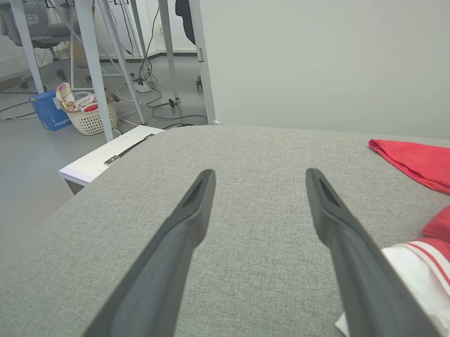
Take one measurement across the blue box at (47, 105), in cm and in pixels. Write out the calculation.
Physical size ≈ 20.8 cm
Endpoints: (41, 93), (59, 128)
Apparent size = √((59 − 41)² + (128 − 93)²) = 39 px
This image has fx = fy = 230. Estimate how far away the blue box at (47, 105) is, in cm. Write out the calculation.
Depth = focal length × physical size ÷ apparent size = 230 × 20.8 ÷ 39 = 122.7 cm
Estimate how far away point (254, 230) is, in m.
0.22
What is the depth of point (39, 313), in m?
0.17
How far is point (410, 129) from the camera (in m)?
0.57
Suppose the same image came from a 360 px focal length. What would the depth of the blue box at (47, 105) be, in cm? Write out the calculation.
Depth = focal length × physical size ÷ apparent size = 360 × 20.8 ÷ 39 = 192.0 cm
